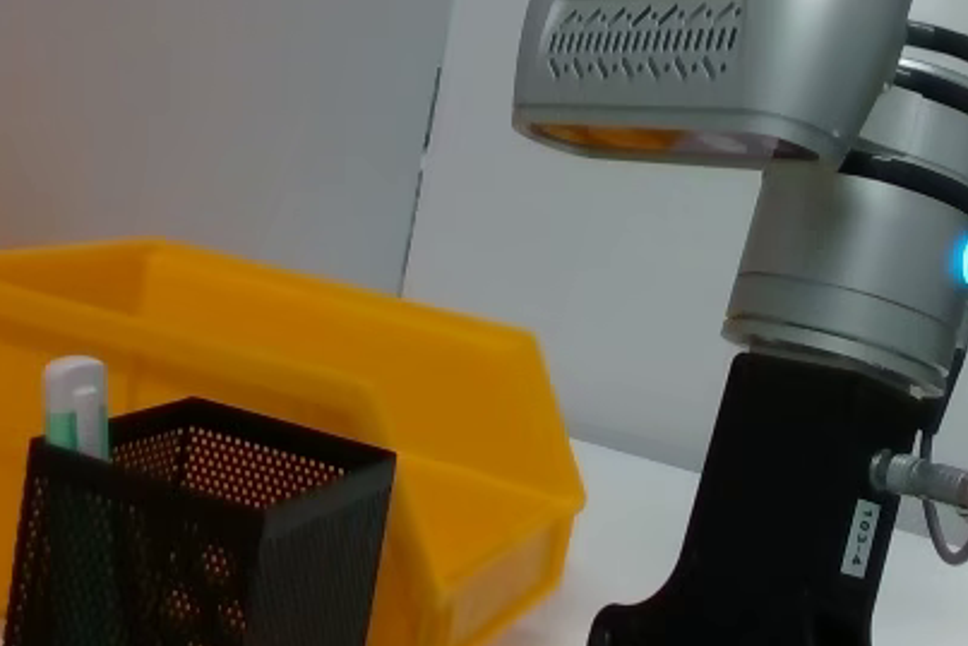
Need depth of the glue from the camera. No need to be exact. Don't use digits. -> Thirty-eight centimetres
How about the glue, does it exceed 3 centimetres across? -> Nope
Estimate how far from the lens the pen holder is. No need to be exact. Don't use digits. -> Thirty-six centimetres
